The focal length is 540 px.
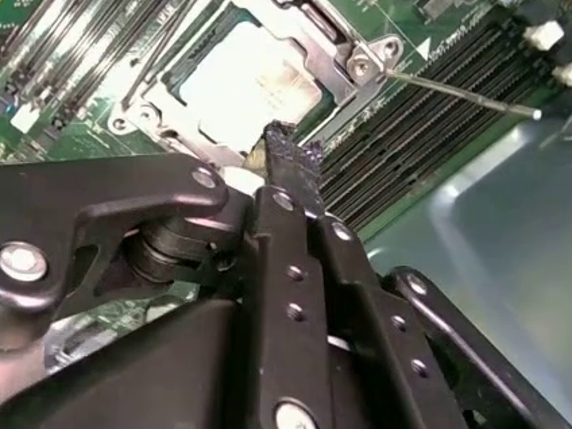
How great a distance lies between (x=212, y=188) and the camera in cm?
11.1

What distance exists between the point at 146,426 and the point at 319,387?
0.074ft

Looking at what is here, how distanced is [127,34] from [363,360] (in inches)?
5.91

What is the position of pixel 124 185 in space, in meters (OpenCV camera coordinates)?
(-0.029, -0.005, 0.095)

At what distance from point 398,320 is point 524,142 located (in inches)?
6.15

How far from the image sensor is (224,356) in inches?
3.06

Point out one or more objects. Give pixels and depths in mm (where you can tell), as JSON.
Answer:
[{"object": "cpu cover", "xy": [325, 37], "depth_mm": 194}, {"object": "thin metal locking lever", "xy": [468, 96]}]

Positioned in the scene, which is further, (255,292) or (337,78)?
(337,78)

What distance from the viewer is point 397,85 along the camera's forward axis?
0.21 m

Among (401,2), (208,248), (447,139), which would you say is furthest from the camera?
(447,139)

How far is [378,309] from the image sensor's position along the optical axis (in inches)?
3.78

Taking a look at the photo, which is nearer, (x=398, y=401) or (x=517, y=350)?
(x=398, y=401)

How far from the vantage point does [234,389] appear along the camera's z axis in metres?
0.07

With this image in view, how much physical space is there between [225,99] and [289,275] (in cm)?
12.3

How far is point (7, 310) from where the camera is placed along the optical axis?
6.3 centimetres

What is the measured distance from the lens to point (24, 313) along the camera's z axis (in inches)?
2.52

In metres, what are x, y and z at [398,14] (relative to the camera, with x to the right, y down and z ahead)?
(0.041, -0.073, 0.197)

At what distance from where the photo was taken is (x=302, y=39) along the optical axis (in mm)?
192
